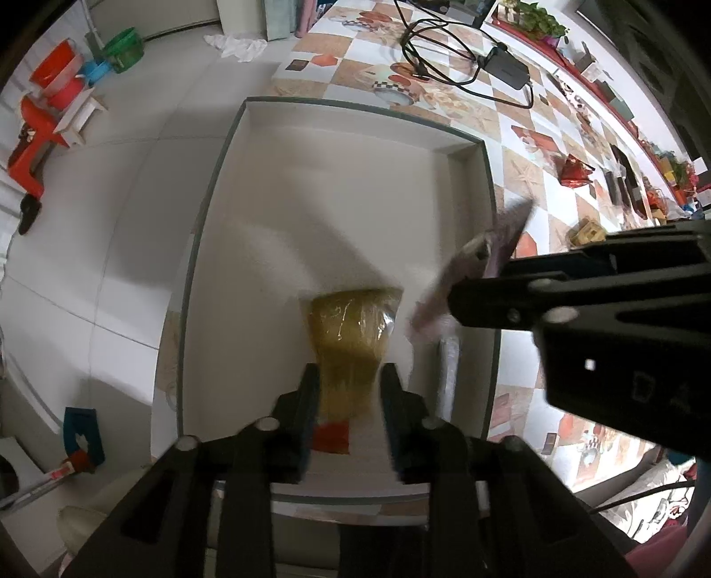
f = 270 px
Q1. Camera distance of the spot at 489,205?
[A] 11.0 inches
[B] 4.8 inches
[C] 7.3 inches
A1. [C] 7.3 inches

Q2. Looking at this photo, would you say the spot at 138,258 is nearer to the camera than the blurred gold snack packet @ 350,329?
[A] No
[B] Yes
A2. [A] No

Q3. farther from camera: the shallow white tray @ 213,200 than the white packet @ 446,369?
[A] No
[B] Yes
A3. [A] No

Q4. Distance of the red packet @ 331,437 from the lens?
[A] 6.4 inches
[B] 14.0 inches
A4. [A] 6.4 inches

Q5. the depth at the spot at 352,428?
[A] 3.5 inches
[B] 7.0 inches
[C] 0.9 inches
[D] 1.8 inches
A5. [B] 7.0 inches

Q6. The white packet @ 446,369 is how far from the shallow white tray @ 213,200?
[A] 15.6 inches
[B] 7.9 inches
A6. [B] 7.9 inches

